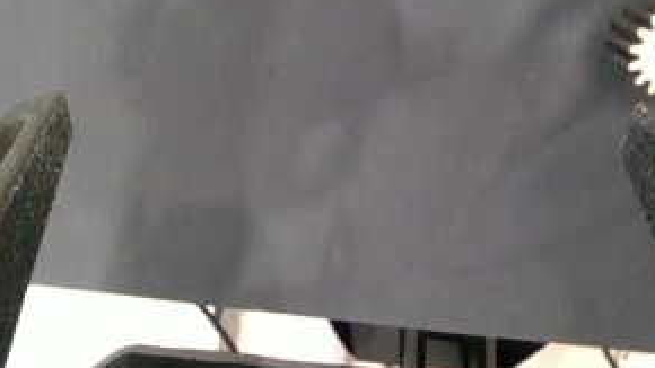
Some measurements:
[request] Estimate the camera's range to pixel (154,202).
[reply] approximately 0.371 m
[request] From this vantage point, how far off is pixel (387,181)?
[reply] approximately 0.379 m
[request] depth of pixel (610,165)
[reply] approximately 0.387 m
